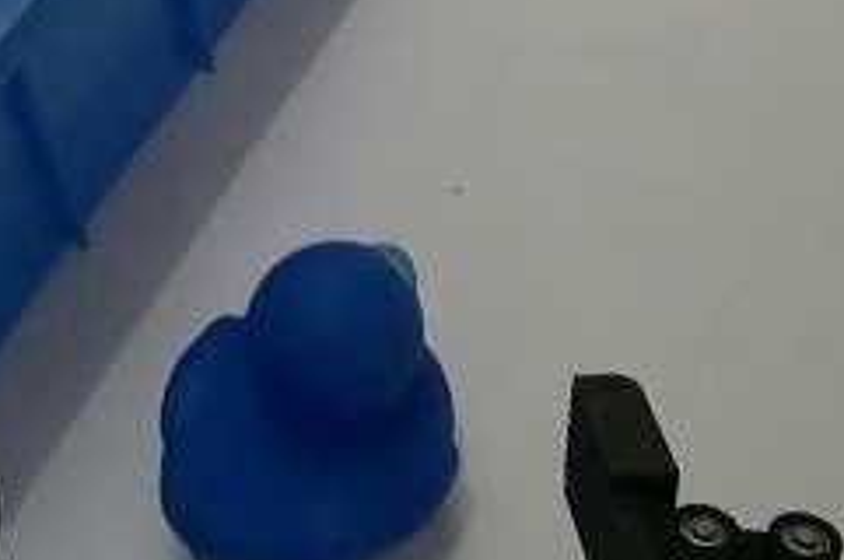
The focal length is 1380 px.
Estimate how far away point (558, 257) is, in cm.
25.1
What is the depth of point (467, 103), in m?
0.273
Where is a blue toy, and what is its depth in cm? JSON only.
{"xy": [309, 407], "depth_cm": 19.7}
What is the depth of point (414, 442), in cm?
20.4
